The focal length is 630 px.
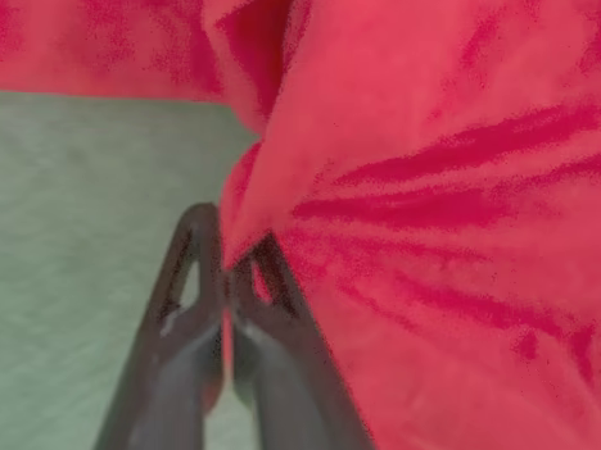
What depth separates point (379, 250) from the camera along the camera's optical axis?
0.405 feet

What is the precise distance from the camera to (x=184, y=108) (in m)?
0.110

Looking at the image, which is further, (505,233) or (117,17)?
(505,233)

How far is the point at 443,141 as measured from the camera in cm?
12.1

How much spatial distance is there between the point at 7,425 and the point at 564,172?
0.119 m

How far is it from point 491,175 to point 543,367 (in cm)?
4.3

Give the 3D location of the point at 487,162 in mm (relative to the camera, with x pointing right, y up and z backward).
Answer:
(36, 12, -125)

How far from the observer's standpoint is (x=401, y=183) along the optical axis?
12.1 centimetres

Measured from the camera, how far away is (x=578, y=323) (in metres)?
0.144

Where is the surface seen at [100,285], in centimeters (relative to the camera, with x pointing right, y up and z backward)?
(-3.6, -1.1, -11.5)

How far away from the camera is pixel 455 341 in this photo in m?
0.132

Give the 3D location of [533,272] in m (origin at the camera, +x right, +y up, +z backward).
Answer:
(0.047, -0.009, -0.136)

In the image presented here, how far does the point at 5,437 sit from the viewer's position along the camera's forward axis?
12.0cm

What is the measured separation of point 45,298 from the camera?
0.372 feet

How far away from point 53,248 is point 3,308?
0.014 meters

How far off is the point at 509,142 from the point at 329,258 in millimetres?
42

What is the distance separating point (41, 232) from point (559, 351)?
0.107 meters

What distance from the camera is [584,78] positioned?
0.415 feet
